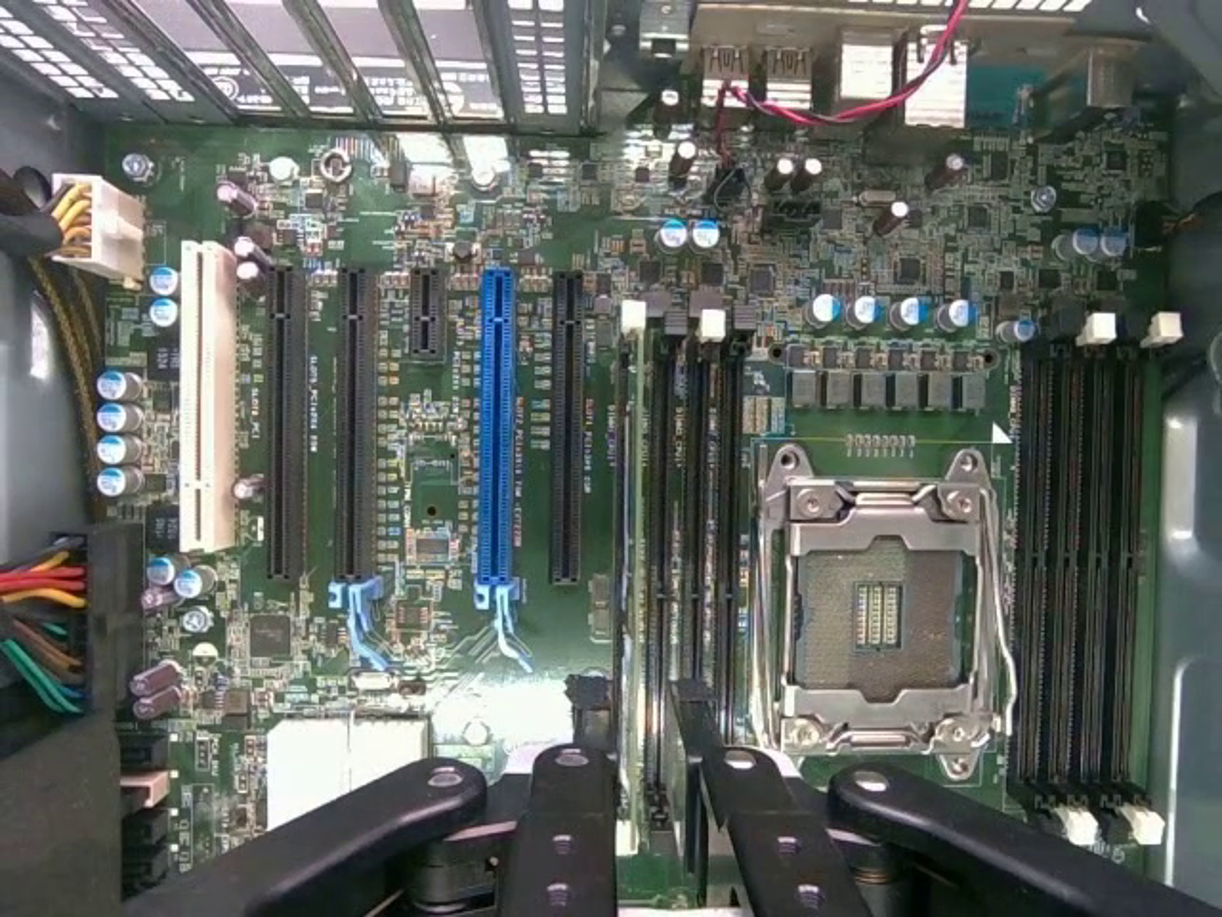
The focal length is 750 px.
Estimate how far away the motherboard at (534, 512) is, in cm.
23.0
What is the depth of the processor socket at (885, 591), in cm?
23.0
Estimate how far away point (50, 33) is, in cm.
17.5
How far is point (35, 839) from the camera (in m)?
0.170
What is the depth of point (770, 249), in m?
0.229
